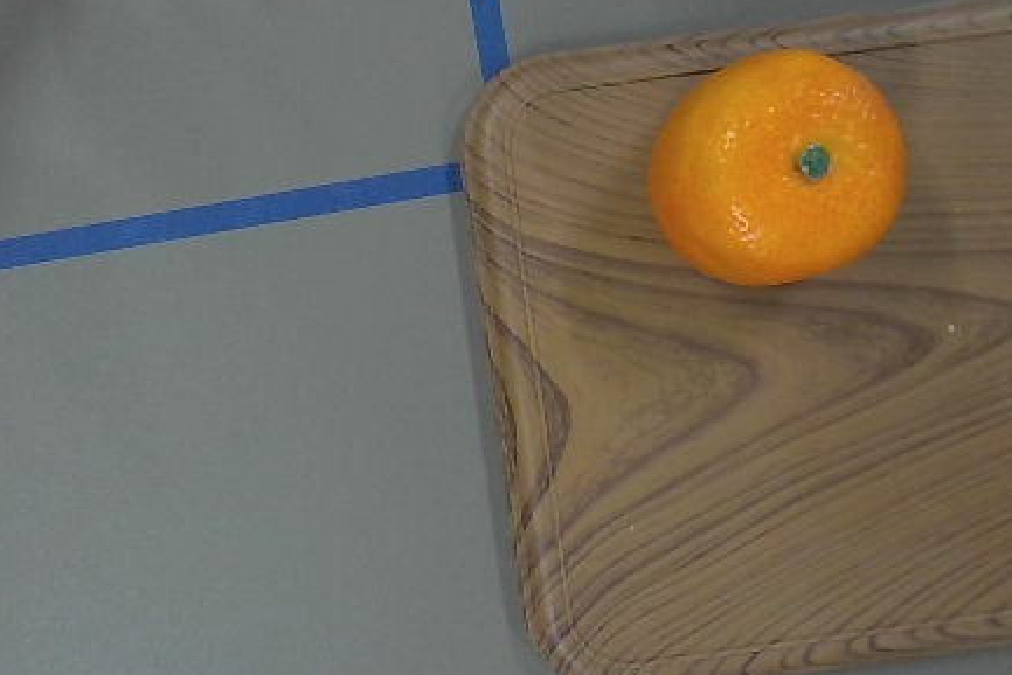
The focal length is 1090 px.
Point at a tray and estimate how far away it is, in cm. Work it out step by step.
Position in the image: (861, 465)
Endpoints: (794, 28), (876, 658)
Size in the image = sqrt((876 - 794)^2 + (658 - 28)^2) = 635 px
Actual size ≈ 21.1 cm
Distance = focal length * actual size / size in the image = 1090 * 21.1 / 635 = 36.2 cm
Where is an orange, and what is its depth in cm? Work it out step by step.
Position in the image: (777, 162)
Endpoints: (650, 166), (905, 166)
Size in the image = 905 - 650 = 255 px
Actual size ≈ 7.1 cm
Distance = focal length * actual size / size in the image = 1090 * 7.1 / 255 = 30.3 cm
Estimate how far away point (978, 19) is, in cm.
36.2
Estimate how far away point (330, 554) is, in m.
0.369
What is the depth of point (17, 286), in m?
0.370
